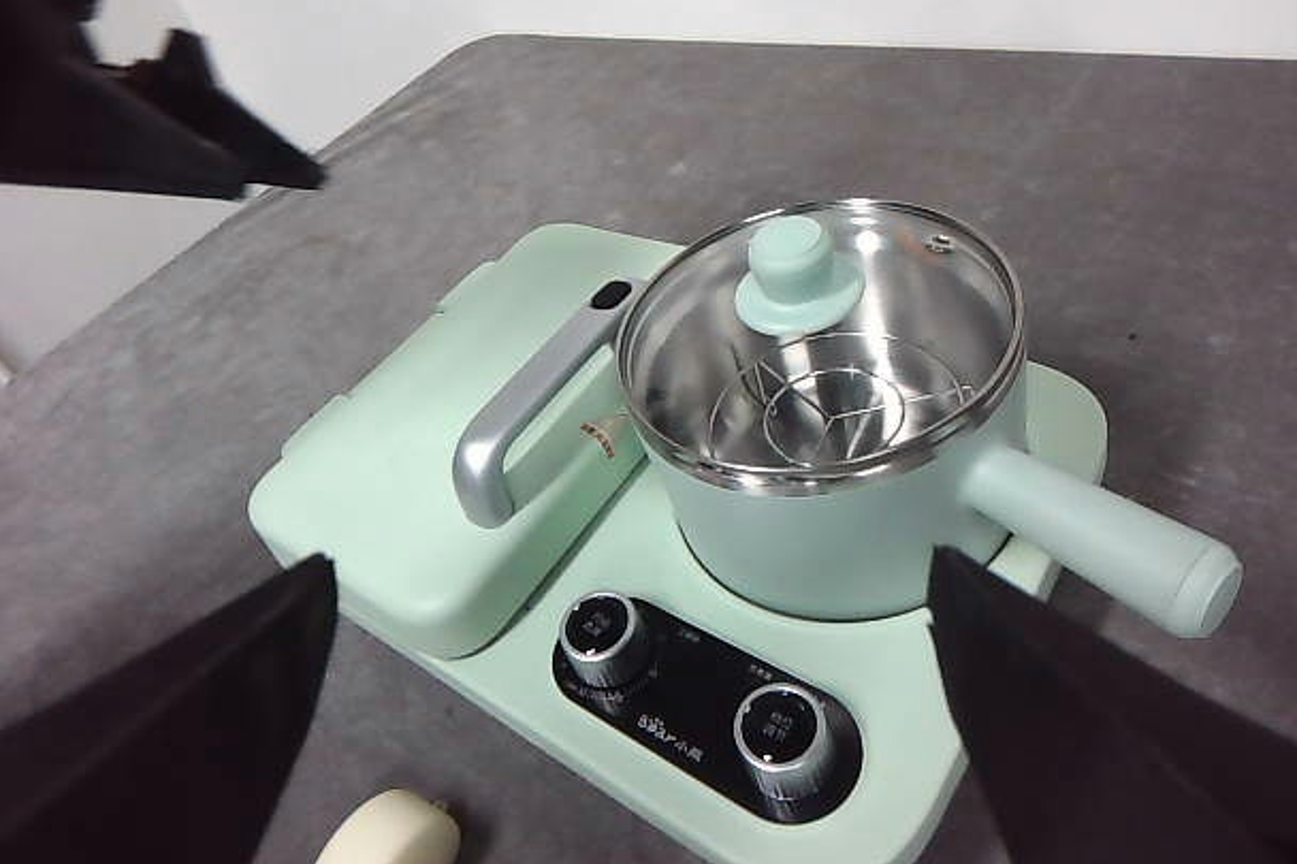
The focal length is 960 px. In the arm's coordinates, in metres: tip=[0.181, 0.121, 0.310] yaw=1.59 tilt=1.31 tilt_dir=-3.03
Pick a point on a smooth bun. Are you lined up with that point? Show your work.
Smooth bun: pixel (395, 830)
Going straight down, the gripper lands: below the image
Error right in the image: about -0.178 m
Error up in the image: about 0.109 m
Image right, in the arm's axes = (cos(yaw), sin(yaw)) = (cos(1.59), sin(1.59)) = (-0.019, 1.000)
Image up, in the arm's axes = (-sin(yaw), cos(yaw)) = (-1.000, -0.019)
Move = error right * image right + error up * image up = -0.178 * (-0.019, 1.000) + 0.109 * (-1.000, -0.019) = (-0.106, -0.180) m
Target = tip + move = (0.181, 0.121) + (-0.106, -0.180) = (0.075, -0.059) m
Distance to move = sqrt((-0.106)^2 + (-0.180)^2) = 0.209 m
Lined up (within 0.02 m)? 0.209 >= 0.02, so no
